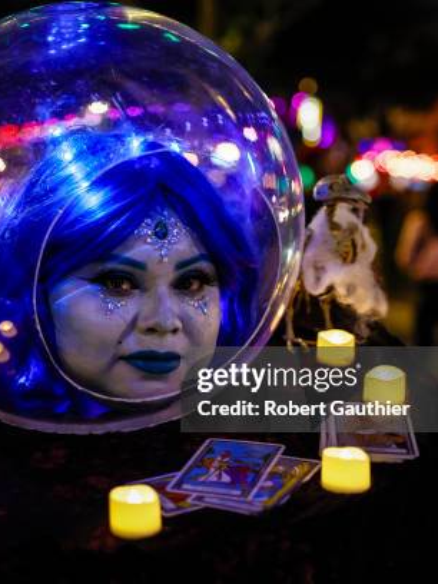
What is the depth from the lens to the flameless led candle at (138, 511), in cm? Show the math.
Edges: (135, 484), (135, 539)
Real size parallel to the image plane ~ 12.0 cm
Apparent size = 539 - 484 = 55 px
Focal length ~ 850 px
Distance = focal length * real size / apparent size = 850 * 12.0 / 55 = 185.5 cm
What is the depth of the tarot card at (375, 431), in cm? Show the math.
Edges: (320, 431), (415, 435)
Real size parallel to the image plane ~ 26.2 cm
Apparent size = sqrt((415 - 320)**2 + (435 - 431)**2) = 95 px
Distance = focal length * real size / apparent size = 850 * 26.2 / 95 = 234.4 cm
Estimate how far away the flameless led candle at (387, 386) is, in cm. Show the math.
Edges: (362, 384), (406, 384)
Real size parallel to the image plane ~ 12.9 cm
Apparent size = 406 - 362 = 44 px
Distance = focal length * real size / apparent size = 850 * 12.9 / 44 = 249.2 cm
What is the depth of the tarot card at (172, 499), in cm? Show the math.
Edges: (134, 482), (204, 507)
Real size parallel to the image plane ~ 17.6 cm
Apparent size = sqrt((204 - 134)**2 + (507 - 482)**2) = 74 px
Distance = focal length * real size / apparent size = 850 * 17.6 / 74 = 202.2 cm
